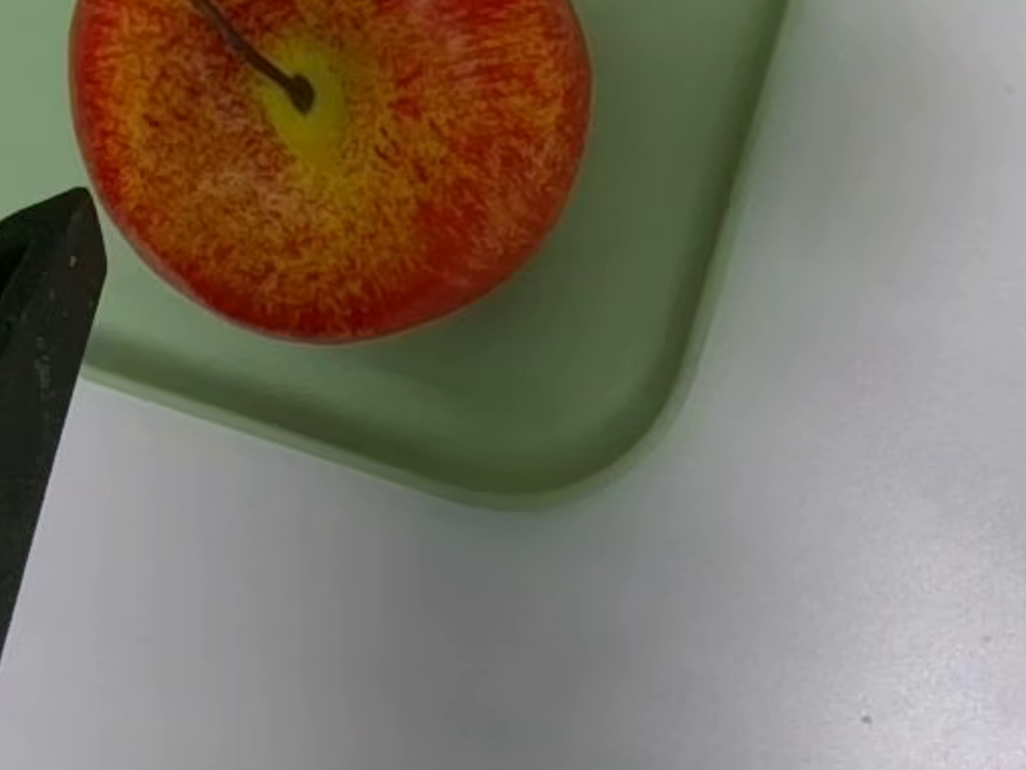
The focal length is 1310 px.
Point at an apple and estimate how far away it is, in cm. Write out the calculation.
Location: (323, 33)
Opposite edges: (71, 82), (589, 82)
Span in pixels = 589 - 71 = 518 px
Physical span: about 7.5 cm
Distance from the camera = focal length * physical span / span in pixels = 1310 * 7.5 / 518 = 19.0 cm
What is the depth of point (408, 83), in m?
0.176
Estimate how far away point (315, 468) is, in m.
0.255
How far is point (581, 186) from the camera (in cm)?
24.1
